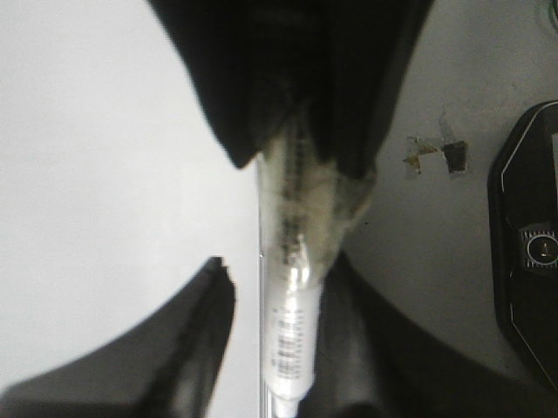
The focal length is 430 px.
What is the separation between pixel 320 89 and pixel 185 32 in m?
0.022

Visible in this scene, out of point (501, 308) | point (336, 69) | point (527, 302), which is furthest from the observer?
point (501, 308)

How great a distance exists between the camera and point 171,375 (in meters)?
0.066

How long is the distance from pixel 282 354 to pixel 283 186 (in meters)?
0.046

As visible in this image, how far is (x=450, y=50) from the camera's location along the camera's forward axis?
956 millimetres

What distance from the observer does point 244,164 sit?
3.56 inches

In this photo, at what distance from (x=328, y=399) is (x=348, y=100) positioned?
0.053 metres

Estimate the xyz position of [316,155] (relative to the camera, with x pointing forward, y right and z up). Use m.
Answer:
(0.081, 0.007, 0.006)

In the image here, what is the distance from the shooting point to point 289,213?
88 millimetres

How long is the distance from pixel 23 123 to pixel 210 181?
0.133 metres

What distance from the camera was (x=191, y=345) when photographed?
76mm

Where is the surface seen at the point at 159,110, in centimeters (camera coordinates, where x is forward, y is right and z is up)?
(32.3, -9.0, 6.0)

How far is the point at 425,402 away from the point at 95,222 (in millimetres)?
267

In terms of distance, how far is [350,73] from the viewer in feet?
0.206

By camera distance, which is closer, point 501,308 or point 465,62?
point 501,308

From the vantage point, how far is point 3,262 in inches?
9.97

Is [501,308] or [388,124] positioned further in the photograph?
[501,308]

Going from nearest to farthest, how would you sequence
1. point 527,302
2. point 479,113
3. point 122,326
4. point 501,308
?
1. point 122,326
2. point 527,302
3. point 501,308
4. point 479,113

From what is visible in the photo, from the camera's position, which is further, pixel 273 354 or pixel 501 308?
pixel 501 308

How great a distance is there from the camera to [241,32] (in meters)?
0.064

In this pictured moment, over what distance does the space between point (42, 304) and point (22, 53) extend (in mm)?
157

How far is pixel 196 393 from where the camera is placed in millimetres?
82

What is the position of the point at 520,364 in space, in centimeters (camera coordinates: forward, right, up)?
(85.6, 47.7, -34.8)
